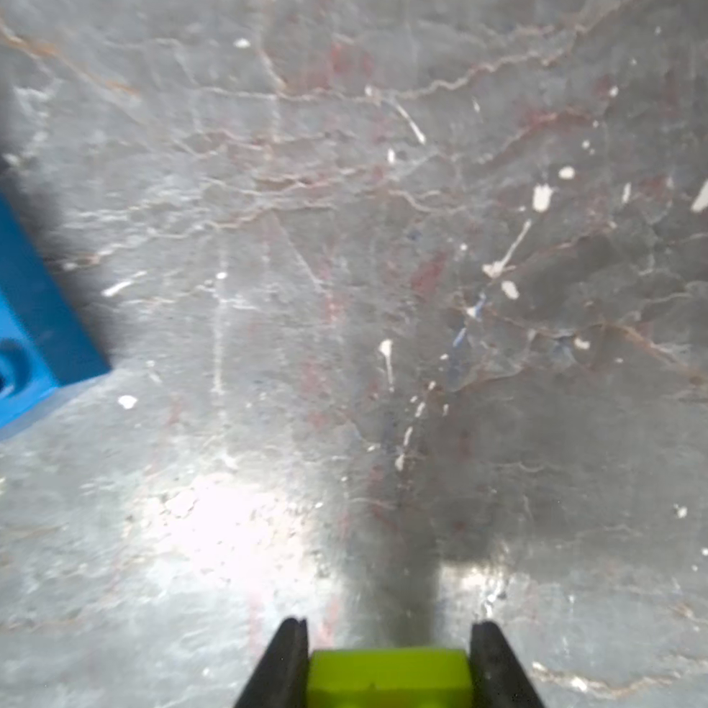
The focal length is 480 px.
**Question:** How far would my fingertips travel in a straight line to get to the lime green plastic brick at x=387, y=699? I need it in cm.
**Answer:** 1.5 centimetres

